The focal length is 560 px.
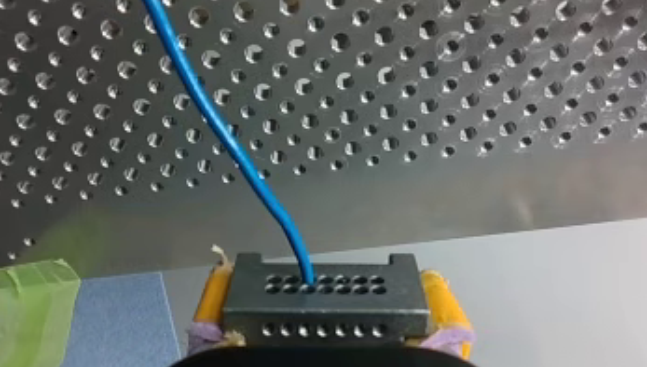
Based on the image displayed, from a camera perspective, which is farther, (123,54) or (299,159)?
(299,159)

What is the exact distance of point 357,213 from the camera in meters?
0.327

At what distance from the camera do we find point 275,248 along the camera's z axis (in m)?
0.344

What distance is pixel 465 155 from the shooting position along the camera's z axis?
0.302 m

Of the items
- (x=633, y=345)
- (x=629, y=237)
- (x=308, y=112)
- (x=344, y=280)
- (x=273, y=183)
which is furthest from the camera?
(x=633, y=345)

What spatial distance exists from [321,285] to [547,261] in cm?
40.0

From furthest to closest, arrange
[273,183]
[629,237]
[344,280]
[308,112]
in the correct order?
[629,237] → [273,183] → [308,112] → [344,280]

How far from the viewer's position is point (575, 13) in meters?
0.254

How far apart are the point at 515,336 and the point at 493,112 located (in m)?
0.380

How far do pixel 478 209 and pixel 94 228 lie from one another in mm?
226

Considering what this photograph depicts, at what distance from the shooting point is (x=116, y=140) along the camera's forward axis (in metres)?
0.294

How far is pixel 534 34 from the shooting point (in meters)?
0.260

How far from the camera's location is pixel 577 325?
0.563 m

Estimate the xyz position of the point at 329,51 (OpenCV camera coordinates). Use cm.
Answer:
(0.3, -6.1, 26.1)

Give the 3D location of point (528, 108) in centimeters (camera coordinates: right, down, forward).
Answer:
(10.4, -3.8, 28.7)

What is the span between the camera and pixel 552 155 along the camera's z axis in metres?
0.303

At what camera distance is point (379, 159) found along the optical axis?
30.2 cm

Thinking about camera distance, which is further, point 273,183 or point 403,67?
point 273,183

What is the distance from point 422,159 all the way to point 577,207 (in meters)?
0.101

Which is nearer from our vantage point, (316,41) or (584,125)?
(316,41)

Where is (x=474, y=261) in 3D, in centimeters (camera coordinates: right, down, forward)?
(12.8, 6.6, 47.4)

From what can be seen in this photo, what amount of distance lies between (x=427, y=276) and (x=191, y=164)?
0.652 feet

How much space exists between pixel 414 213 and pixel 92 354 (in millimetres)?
345
